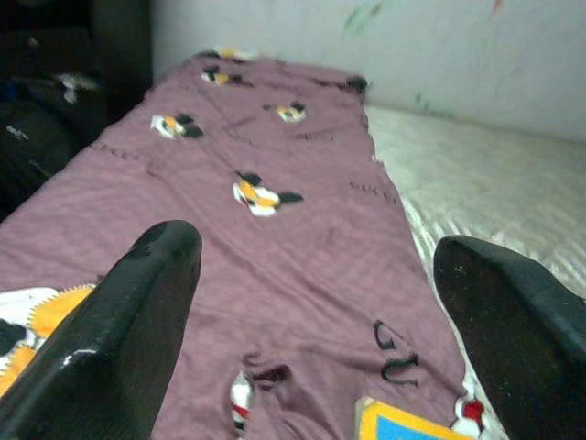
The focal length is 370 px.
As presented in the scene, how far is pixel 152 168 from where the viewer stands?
0.687 metres

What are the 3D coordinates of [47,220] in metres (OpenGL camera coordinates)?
(-0.349, -0.002, -0.524)

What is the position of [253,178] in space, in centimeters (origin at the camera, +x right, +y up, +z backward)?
(-7.8, 7.8, -71.6)

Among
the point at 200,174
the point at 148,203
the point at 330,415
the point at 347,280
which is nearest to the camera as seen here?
the point at 330,415

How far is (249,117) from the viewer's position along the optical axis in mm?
954

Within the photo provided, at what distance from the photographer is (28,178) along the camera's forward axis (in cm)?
97.1

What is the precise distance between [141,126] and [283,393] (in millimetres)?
706

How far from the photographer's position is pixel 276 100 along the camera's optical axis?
108.9 cm

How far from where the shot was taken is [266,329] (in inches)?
16.46

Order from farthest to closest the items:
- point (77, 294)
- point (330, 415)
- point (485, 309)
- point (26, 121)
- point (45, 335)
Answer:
point (26, 121)
point (77, 294)
point (45, 335)
point (330, 415)
point (485, 309)

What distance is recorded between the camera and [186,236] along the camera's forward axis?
0.092 m

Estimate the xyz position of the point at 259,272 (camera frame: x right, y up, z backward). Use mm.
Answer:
(-46, -72, -500)

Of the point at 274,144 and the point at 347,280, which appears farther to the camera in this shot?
the point at 274,144

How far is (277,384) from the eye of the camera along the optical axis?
0.324m

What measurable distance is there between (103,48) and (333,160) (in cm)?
69.3

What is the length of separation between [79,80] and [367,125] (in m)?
0.809

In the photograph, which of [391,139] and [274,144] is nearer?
[274,144]

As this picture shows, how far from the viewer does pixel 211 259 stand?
1.675 feet

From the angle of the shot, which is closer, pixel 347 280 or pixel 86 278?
pixel 86 278

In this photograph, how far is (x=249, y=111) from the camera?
0.987 metres

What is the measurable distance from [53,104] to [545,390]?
4.148 feet

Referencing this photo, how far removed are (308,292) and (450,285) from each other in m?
0.395

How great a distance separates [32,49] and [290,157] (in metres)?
0.738
